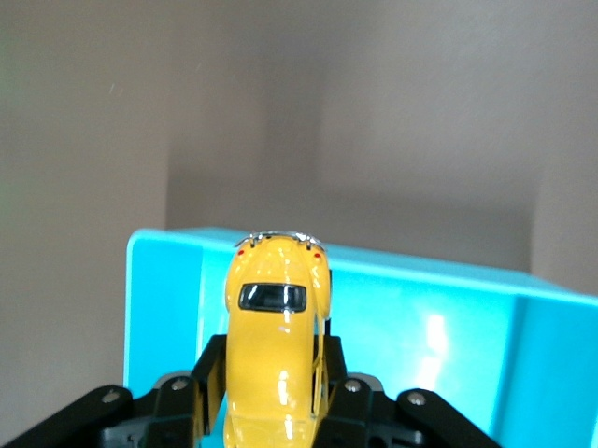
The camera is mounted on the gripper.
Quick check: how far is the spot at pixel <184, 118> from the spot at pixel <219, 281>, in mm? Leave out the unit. 162
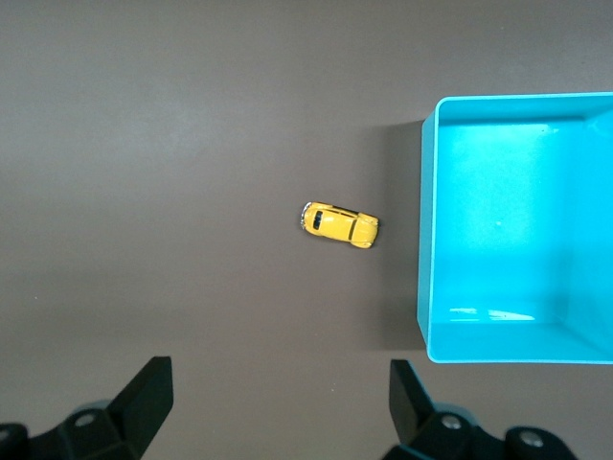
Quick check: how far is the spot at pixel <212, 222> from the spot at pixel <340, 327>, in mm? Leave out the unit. 250
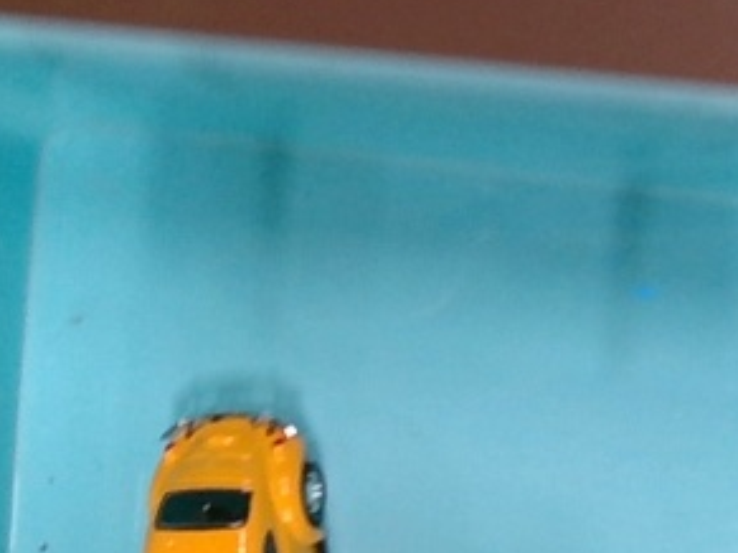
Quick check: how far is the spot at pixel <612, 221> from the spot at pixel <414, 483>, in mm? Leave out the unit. 92
